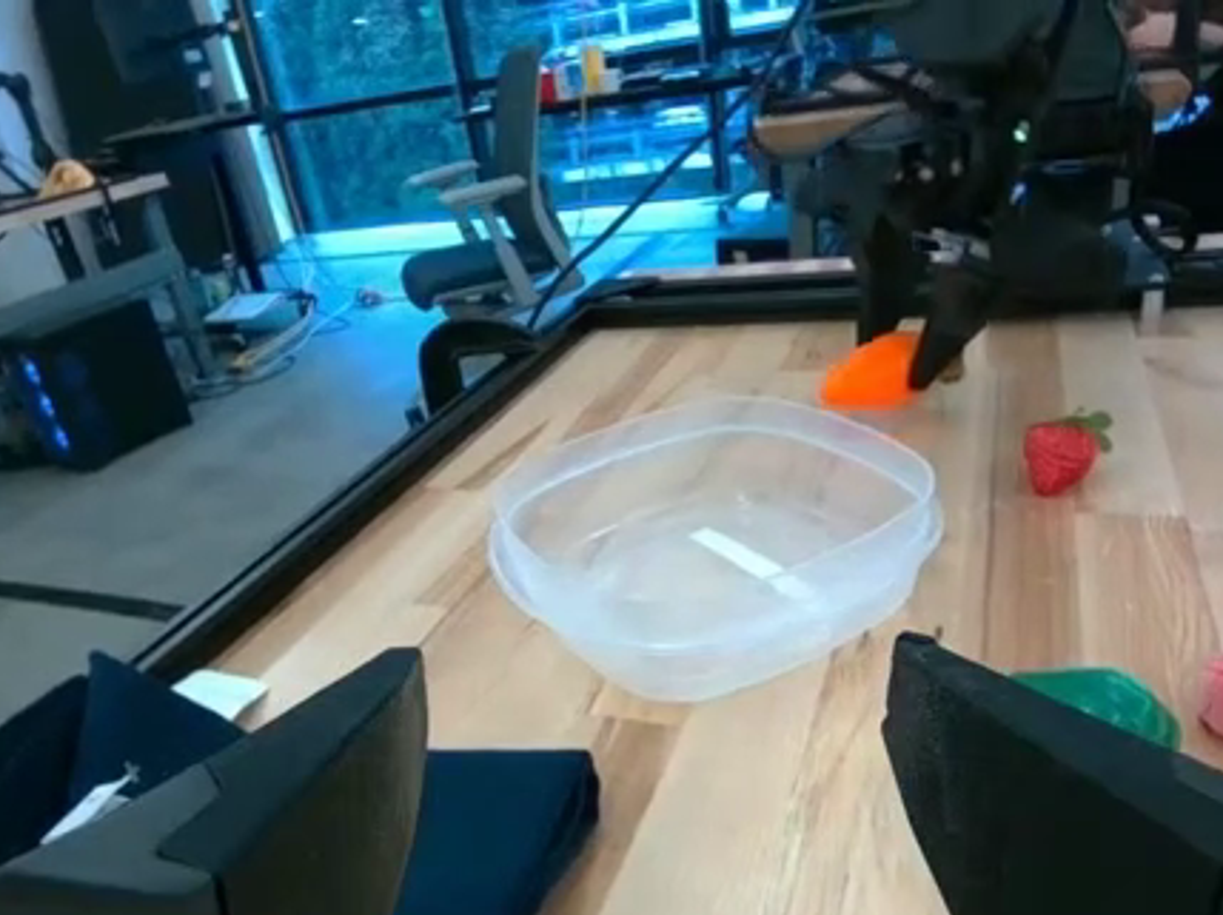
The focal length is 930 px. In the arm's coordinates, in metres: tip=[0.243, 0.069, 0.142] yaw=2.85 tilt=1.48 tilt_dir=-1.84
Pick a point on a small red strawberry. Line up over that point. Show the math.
Small red strawberry: pixel (1061, 443)
Where the gripper would land: below the image
Offset right in the image ≈ 0.205 m
Offset up in the image ≈ 0.313 m
Image right, in the arm's axes = (cos(yaw), sin(yaw)) = (cos(2.85), sin(2.85)) = (-0.958, 0.287)
Image up, in the arm's axes = (-sin(yaw), cos(yaw)) = (-0.287, -0.958)
Move = offset right · image right + offset up · image up = 0.205 · (-0.958, 0.287) + 0.313 · (-0.287, -0.958) = (-0.286, -0.241) m
Target = tip + move = (0.243, 0.069) + (-0.286, -0.241) = (-0.043, -0.172) m
Distance to move = √((-0.286)² + (-0.241)²) = 0.374 m
Already lined up (within 0.02 m)? 0.374 ≥ 0.02, so no
